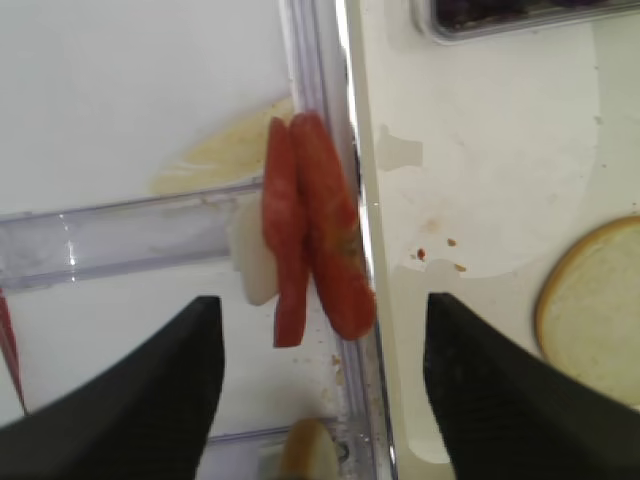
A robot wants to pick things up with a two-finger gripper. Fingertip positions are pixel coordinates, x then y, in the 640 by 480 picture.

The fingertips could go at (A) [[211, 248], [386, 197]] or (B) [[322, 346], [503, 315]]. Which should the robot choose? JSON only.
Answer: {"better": "A", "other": "slips"}

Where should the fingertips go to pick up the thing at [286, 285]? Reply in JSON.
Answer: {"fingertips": [[215, 246], [383, 207]]}

